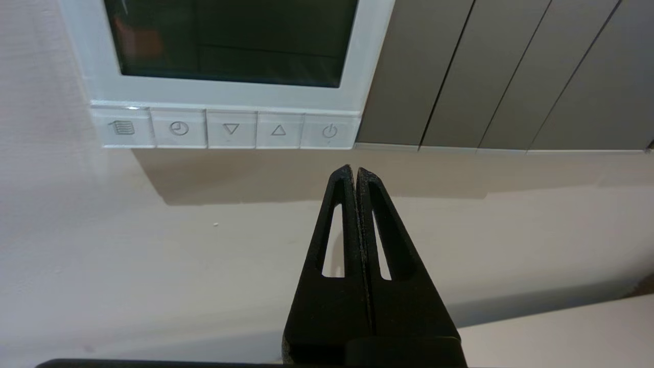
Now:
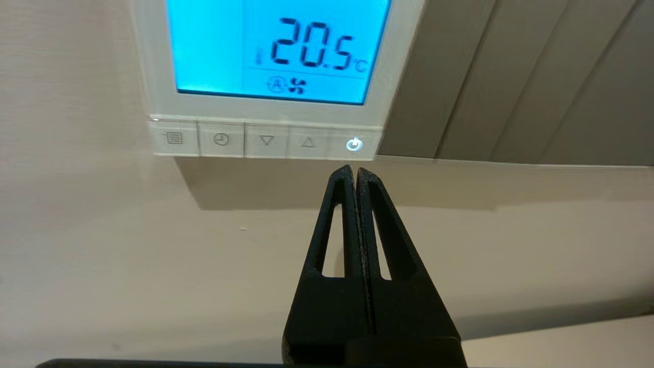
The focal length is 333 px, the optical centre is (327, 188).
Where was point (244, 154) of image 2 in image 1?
[207, 145]
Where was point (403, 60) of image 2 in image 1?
[382, 36]
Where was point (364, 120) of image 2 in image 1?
[340, 104]
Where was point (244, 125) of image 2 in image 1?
[204, 112]
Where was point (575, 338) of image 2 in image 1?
[563, 324]
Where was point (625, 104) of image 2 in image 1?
[622, 84]
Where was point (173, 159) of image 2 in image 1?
[131, 151]
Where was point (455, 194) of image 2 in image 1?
[442, 183]
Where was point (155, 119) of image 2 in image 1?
[98, 106]
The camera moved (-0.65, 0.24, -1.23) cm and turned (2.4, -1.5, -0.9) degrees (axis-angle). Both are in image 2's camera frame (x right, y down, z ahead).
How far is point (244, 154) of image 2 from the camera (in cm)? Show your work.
Same point in image 1: (207, 145)
Lens distortion: small
Without the rotation = (207, 145) rotated by (-2.4, 1.5, 0.9) degrees = (218, 158)
Shift in x = 218 - 244 = -26 px
Pixels from centre = 218 - 327 = -109 px
Depth = (focal length · move right - pixels from centre · move ahead) / shift = (333 · (-0.65) - (-109) · (-1.23)) / (-26) = (-216.45 - 134.07) / (-26) = -350.52 / (-26) = 13.5 cm
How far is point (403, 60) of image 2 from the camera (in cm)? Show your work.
Same point in image 1: (382, 36)
Lens distortion: small
Without the rotation = (382, 36) rotated by (-2.4, 1.5, 0.9) degrees = (392, 53)
Shift in x = 392 - 403 = -11 px
Pixels from centre = 392 - 327 = 65 px
Depth = (focal length · move right - pixels from centre · move ahead) / shift = (333 · (-0.65) - 65 · (-1.23)) / (-11) = (-216.45 - (-79.95)) / (-11) = -136.5 / (-11) = 12.4 cm
